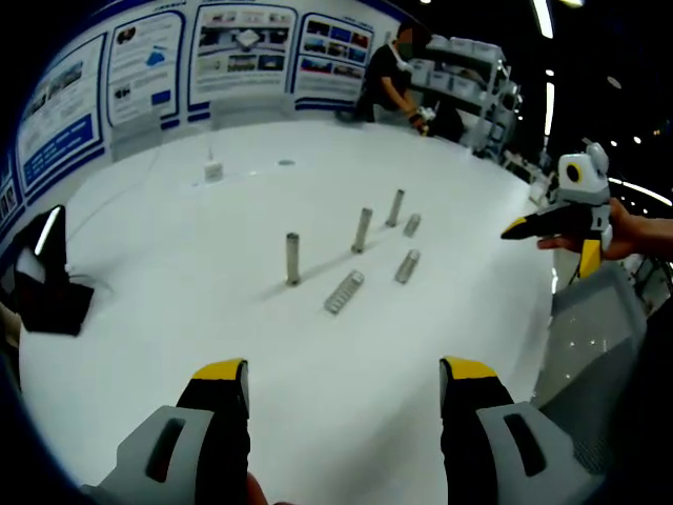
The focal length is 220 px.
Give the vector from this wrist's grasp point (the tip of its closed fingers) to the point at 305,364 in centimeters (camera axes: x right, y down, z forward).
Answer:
(-3.2, 2.7, 4.9)

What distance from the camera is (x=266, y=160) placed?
1.553ft

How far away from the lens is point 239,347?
6.43 inches

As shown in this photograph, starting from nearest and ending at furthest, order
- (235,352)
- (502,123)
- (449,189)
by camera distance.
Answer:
(235,352)
(449,189)
(502,123)

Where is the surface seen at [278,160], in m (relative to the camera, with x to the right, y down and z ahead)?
(-0.146, -0.229, 0.477)

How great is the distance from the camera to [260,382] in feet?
0.478

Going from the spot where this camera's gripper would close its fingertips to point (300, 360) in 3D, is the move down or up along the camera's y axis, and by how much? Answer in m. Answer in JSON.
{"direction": "down", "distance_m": 0.025}

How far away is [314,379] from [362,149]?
655mm

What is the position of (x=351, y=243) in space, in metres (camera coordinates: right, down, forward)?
(0.015, -0.018, 0.284)

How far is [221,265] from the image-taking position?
8.83 inches

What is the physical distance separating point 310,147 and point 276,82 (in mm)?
1738

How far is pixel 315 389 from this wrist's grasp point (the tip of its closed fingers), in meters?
0.059

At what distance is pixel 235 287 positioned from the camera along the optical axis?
0.207 metres

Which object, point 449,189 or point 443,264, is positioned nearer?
point 443,264

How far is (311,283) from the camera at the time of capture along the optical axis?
22.7 cm

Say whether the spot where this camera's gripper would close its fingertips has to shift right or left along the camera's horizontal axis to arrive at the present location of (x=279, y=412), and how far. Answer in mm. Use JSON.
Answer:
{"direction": "left", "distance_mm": 48}

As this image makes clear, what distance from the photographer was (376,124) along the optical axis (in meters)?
1.215

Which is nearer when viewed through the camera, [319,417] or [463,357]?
[319,417]

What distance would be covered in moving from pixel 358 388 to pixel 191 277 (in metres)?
0.201

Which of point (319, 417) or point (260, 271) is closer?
point (319, 417)

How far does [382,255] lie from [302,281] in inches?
4.23

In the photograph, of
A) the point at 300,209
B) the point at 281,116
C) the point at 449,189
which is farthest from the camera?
the point at 281,116

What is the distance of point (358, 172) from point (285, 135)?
0.394 meters

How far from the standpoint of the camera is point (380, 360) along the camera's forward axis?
0.175 metres

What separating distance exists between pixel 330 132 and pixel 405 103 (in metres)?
0.775

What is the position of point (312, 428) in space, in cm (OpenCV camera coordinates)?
(-2.0, 12.3, 12.6)

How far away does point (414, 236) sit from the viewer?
0.321m
